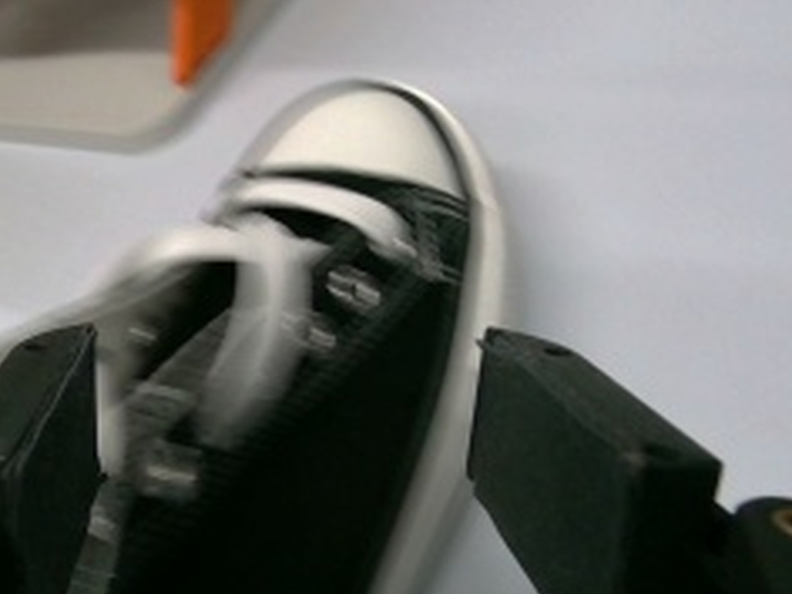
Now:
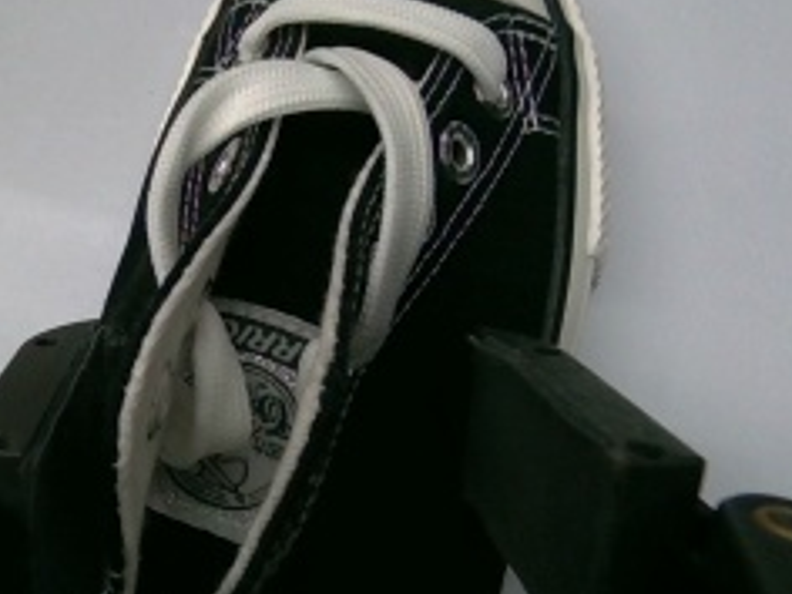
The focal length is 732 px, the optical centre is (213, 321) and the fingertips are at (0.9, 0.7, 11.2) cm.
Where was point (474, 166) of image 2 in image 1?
[379, 303]
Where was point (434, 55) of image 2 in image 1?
[334, 222]
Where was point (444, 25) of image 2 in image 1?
[346, 201]
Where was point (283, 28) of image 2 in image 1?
[232, 205]
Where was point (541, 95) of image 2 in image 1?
[447, 252]
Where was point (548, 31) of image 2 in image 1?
[458, 206]
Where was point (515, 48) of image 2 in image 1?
[421, 218]
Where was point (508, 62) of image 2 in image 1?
[411, 228]
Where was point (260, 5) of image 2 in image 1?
[231, 190]
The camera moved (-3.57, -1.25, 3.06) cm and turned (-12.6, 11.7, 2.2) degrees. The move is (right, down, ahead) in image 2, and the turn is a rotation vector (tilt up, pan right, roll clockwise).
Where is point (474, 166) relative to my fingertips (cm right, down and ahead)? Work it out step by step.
In image 1: (379, 303)
Lens distortion: small
With the camera's turn undone = (379, 303) rotated by (12.6, -11.7, -2.2) degrees = (225, 137)
Disparity in x = 225 - 474 = -249 px
Pixels from centre = 225 - 213 = 12 px
Depth = (focal length * move right - pixels from centre * move ahead) / disparity = (732 * (-3.57) - 12 * 3.06) / (-249) = (-2613.24 - 36.72) / (-249) = -2649.96 / (-249) = 10.6 cm
Right of the camera = (x - centre x) * depth / focal length = (474 - 213) * 10.6 / 732 = 3.8 cm
Down from the camera = (y - centre y) * depth / focal length = (166 - 321) * 10.6 / 732 = -2.2 cm
Offset = (right, down, depth) - fingertips = (3.8, -2.2, 10.6) - (0.9, 0.7, 11.2) = (2.9, -2.9, -0.6) cm
Would closing now pinch that exact spot? no
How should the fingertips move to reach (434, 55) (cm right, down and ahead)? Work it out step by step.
In image 1: (334, 222)
Lens distortion: small
With the camera's turn undone = (334, 222) rotated by (12.6, -11.7, -2.2) degrees = (178, 50)
Disparity in x = 178 - 434 = -256 px
Pixels from centre = 178 - 213 = -35 px
Depth = (focal length * move right - pixels from centre * move ahead) / disparity = (732 * (-3.57) - (-35) * 3.06) / (-256) = (-2613.24 - (-107.1)) / (-256) = -2506.14 / (-256) = 9.8 cm
Right of the camera = (x - centre x) * depth / focal length = (434 - 213) * 9.8 / 732 = 3.0 cm
Down from the camera = (y - centre y) * depth / focal length = (55 - 321) * 9.8 / 732 = -3.6 cm
Offset = (right, down, depth) - fingertips = (3.0, -3.6, 9.8) - (0.9, 0.7, 11.2) = (2.1, -4.3, -1.4) cm
Would closing now pinch that exact spot? no
